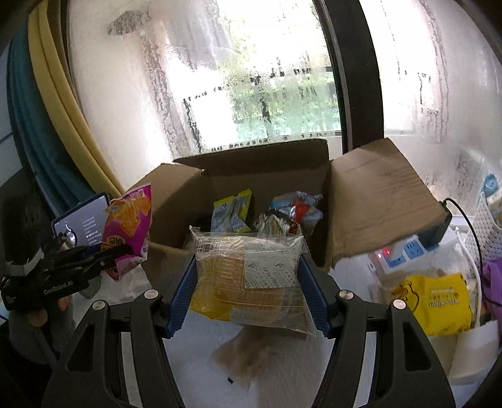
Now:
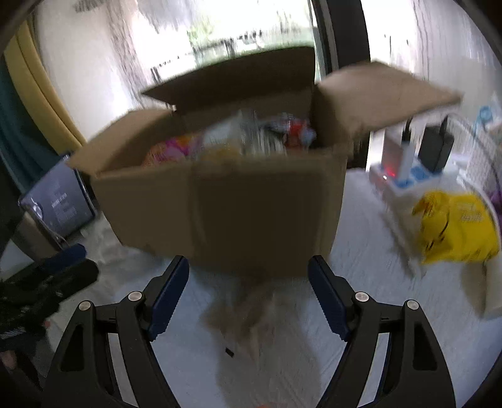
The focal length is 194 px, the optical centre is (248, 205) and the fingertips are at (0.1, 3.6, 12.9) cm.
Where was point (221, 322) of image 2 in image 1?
[227, 359]
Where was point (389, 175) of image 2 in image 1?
[384, 253]
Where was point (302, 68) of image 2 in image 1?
[317, 153]
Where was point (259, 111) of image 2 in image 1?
[279, 182]
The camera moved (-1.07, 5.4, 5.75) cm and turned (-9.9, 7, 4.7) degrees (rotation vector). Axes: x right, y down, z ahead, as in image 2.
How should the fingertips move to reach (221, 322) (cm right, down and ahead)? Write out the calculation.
In image 1: (227, 359)
Lens distortion: too large to triangulate
Depth ≈ 16.2 cm
Right of the camera ≈ -2.6 cm
Down from the camera ≈ 11.4 cm
Offset = (right, down, depth) - fingertips = (-2.6, 11.4, 16.2) - (0.1, 3.6, 12.9) = (-2.7, 7.8, 3.3) cm
Would closing now pinch that exact spot? no
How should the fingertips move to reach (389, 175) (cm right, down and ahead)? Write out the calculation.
In image 1: (384, 253)
Lens distortion: large, but it has little effect on this depth
Without the rotation = (384, 253) rotated by (9.9, -7, -4.7) degrees = (351, 207)
Disparity in x = 351 - 389 = -38 px
Pixels from centre = 351 - 248 = 103 px
Depth = (focal length · move right - pixels from centre · move ahead) / disparity = (194 · (-1.07) - 103 · 5.75) / (-38) = (-207.58 - 592.25) / (-38) = -799.83 / (-38) = 21.0 cm
Right of the camera ≈ 19.3 cm
Down from the camera ≈ -4.1 cm
Offset = (right, down, depth) - fingertips = (19.3, -4.1, 21.0) - (0.1, 3.6, 12.9) = (19.2, -7.7, 8.1) cm
Would closing now pinch that exact spot? no
